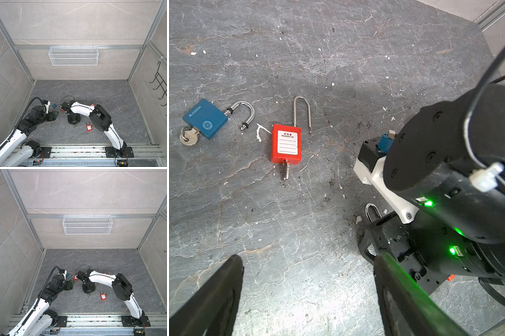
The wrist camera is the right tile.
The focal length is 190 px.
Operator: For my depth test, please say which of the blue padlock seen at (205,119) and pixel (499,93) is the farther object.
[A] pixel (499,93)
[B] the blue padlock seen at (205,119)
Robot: B
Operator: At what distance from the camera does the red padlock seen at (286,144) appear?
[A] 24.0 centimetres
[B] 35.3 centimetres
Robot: A
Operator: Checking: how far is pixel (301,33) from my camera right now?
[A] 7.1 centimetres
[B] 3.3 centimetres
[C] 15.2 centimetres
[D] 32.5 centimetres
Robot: D
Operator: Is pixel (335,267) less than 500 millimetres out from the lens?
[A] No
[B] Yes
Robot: B
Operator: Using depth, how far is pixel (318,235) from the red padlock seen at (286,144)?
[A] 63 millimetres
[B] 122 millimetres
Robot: B
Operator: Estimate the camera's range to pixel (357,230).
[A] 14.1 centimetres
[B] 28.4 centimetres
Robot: B
